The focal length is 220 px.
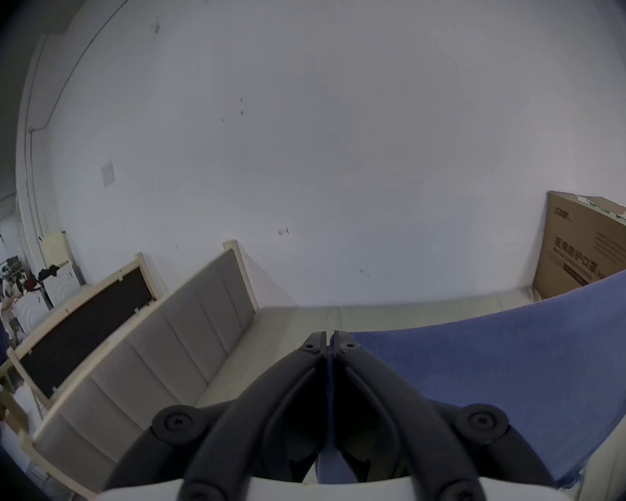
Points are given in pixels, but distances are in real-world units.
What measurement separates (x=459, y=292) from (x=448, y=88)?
882 mm

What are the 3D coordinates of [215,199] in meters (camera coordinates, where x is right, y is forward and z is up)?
(-0.461, 0.950, 0.235)

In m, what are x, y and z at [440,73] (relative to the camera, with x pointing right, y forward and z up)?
(0.457, 0.527, 0.655)

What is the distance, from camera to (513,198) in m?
0.633

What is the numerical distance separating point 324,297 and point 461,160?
0.843 metres

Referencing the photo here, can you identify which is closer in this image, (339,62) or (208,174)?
(339,62)

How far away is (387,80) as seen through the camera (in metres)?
0.598

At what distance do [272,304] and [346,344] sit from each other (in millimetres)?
1071

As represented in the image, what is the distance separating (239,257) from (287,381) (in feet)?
3.287

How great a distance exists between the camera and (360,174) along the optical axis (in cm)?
77.1

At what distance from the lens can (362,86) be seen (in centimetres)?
63.0

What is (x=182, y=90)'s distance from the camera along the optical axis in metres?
0.760

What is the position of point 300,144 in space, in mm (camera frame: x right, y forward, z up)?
(-54, 773, 407)

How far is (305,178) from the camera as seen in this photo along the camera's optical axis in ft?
2.701

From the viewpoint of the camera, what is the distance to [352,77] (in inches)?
24.49

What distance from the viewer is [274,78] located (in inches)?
26.75

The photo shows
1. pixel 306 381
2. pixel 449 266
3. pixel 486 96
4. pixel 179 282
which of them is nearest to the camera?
pixel 306 381

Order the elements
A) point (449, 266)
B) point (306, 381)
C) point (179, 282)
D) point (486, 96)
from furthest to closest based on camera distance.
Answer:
1. point (179, 282)
2. point (449, 266)
3. point (486, 96)
4. point (306, 381)

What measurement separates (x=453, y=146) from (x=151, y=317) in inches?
46.32

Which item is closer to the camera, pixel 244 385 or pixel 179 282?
pixel 244 385

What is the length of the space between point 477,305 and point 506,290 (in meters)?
0.225

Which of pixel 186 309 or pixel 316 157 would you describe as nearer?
pixel 186 309

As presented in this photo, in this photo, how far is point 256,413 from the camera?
0.171 feet
